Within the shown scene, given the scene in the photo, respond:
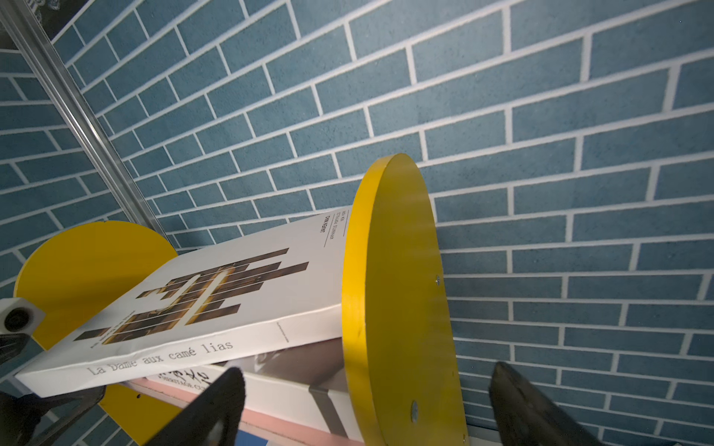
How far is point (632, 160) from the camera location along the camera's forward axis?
255 millimetres

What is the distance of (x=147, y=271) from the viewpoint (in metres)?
0.461

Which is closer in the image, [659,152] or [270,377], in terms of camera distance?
[270,377]

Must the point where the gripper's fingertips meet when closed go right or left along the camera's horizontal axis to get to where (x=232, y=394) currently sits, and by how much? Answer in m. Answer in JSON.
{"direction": "left", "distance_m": 0.043}

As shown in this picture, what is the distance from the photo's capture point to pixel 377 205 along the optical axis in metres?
0.130

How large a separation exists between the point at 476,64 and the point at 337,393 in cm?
31.1

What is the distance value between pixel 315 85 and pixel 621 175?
0.362 m

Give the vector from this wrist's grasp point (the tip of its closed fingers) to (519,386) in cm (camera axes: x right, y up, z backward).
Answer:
(5.0, 0.6, 1.6)

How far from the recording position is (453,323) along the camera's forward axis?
42.3 centimetres

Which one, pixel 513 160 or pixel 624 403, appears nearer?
pixel 513 160

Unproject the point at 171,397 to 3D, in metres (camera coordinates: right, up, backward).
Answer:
(-0.172, -0.137, -0.224)

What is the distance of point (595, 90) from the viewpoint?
244 millimetres

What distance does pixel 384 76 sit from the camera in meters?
0.297

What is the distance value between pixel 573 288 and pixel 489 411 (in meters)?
0.303

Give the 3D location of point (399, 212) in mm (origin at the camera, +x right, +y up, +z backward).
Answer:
(23, 12, -160)

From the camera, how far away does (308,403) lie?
0.147 m

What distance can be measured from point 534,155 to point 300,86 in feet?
0.981

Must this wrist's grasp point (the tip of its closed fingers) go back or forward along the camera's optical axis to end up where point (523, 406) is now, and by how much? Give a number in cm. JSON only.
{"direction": "back", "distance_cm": 2.2}

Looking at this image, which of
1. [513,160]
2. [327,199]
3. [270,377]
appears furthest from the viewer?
[327,199]

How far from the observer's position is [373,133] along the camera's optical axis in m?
0.331

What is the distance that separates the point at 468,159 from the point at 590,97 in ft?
0.390

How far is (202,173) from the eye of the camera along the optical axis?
47.0cm

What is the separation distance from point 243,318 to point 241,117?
0.328m

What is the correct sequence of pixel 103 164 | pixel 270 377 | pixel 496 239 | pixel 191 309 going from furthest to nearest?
pixel 103 164 > pixel 496 239 > pixel 191 309 > pixel 270 377

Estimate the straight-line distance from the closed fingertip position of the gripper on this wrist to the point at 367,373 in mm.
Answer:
16

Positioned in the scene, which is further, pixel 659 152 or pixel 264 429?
pixel 659 152

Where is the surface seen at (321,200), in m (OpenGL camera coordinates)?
(-0.067, 0.051, -0.408)
